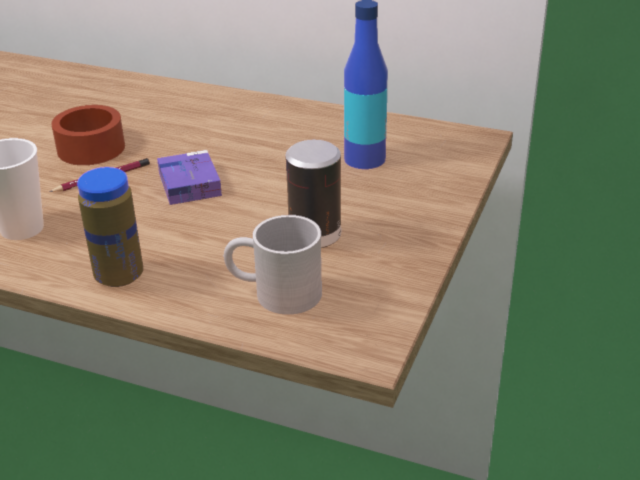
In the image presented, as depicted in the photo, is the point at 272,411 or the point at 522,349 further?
the point at 522,349

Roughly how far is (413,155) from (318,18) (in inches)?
13.51

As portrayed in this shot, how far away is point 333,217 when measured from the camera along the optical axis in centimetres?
112.2

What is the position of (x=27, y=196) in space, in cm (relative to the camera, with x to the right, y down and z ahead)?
(-36.3, -5.4, 113.8)

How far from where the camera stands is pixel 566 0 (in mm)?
4360

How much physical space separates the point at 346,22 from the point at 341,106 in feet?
0.50

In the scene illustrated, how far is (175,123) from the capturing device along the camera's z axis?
1.43m

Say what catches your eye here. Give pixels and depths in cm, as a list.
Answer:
- can (315, 186): 108.6 cm
- bottle (365, 93): 123.4 cm

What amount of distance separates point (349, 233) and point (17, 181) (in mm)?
414

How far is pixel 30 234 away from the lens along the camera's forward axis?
117.2 centimetres

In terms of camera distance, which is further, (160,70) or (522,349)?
(522,349)

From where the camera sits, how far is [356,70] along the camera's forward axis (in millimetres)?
1223

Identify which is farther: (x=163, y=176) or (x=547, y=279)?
(x=547, y=279)

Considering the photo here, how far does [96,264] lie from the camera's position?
1.06 meters

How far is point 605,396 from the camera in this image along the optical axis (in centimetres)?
218.3

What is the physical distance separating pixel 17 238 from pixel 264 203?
0.32 meters

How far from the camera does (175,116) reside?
57.01 inches

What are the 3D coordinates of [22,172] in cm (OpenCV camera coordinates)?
(-36.1, -8.2, 111.5)
